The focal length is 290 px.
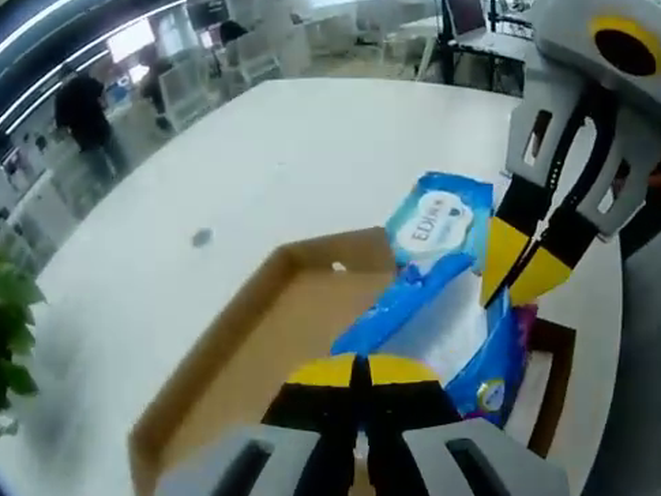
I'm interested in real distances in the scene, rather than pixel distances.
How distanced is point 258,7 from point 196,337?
3.706 metres

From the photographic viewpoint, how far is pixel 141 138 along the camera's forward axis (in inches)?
87.56

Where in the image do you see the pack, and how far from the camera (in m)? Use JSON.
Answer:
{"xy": [434, 228], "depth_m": 0.309}

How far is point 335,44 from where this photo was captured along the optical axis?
388.3 cm

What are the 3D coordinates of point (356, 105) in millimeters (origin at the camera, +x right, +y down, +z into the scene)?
(59, -355, 657)

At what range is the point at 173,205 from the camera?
545mm

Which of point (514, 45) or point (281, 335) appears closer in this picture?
point (281, 335)

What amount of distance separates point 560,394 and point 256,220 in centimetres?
43.9

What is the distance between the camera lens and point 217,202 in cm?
50.6

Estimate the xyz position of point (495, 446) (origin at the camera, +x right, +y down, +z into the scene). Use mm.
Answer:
(34, 45, 44)

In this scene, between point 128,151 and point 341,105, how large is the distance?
253.7 cm

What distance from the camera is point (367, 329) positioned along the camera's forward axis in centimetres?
13.8

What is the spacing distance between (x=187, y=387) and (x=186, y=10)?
4038 mm

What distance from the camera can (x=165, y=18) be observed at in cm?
238.5

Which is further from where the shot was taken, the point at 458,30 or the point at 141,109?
the point at 141,109

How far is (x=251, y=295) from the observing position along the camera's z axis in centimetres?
30.8

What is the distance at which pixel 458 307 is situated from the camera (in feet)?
0.457
